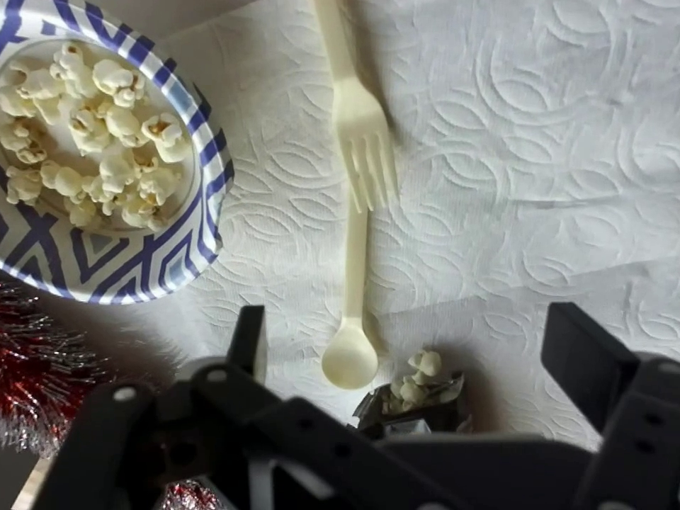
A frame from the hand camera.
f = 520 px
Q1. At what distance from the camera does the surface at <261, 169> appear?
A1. ~25.4 centimeters

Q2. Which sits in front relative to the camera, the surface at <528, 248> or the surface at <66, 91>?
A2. the surface at <66, 91>

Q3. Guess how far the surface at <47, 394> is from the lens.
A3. ~30.6 centimeters

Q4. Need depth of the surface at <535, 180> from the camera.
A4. ~25.2 centimeters

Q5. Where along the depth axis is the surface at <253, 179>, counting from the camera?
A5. ~25.6 centimeters

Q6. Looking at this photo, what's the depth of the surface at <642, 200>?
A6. ~25.5 centimeters

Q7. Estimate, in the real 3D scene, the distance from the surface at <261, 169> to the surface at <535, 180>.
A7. ~13.1 centimeters

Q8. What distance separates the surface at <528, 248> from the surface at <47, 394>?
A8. ~29.1 centimeters

